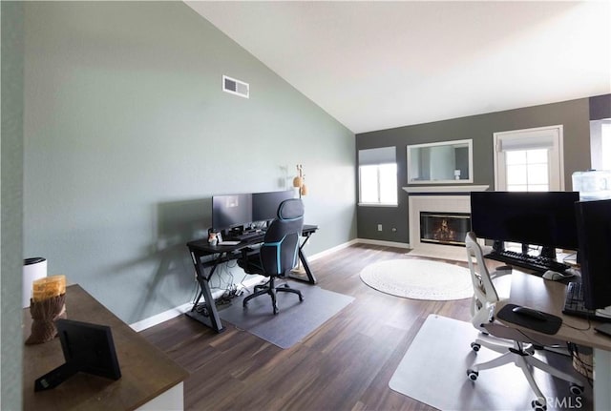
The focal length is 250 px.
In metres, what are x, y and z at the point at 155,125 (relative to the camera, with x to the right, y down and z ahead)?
(-1.50, -0.80, 2.51)

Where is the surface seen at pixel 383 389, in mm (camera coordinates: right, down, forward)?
(516, 1222, 1671)

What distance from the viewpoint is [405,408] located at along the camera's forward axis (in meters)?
1.53

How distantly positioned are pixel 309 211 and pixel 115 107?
308 cm

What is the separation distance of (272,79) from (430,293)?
3700mm

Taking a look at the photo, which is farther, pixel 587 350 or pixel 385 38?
pixel 385 38

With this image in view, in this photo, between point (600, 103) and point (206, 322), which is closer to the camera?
point (206, 322)

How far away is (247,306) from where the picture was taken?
2.89 metres

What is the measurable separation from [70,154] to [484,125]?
18.9 feet

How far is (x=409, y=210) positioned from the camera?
17.4 ft

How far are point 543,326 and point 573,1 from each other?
2.97 metres

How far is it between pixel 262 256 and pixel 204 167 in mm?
1264

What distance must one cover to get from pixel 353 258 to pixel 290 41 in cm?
361

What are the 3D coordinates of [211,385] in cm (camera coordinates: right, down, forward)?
(-64, 123, 172)

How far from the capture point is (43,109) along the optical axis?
6.23 feet

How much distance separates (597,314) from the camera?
43.7 inches

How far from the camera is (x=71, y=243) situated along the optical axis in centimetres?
203

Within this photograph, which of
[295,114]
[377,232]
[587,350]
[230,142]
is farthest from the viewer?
[377,232]

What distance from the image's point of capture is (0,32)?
37 cm

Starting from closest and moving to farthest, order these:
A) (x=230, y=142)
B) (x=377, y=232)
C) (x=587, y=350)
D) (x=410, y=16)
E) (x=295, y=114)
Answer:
(x=587, y=350) → (x=410, y=16) → (x=230, y=142) → (x=295, y=114) → (x=377, y=232)

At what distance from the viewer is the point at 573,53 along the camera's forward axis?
2920 mm

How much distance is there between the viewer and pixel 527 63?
10.4 ft

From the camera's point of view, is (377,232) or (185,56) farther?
(377,232)
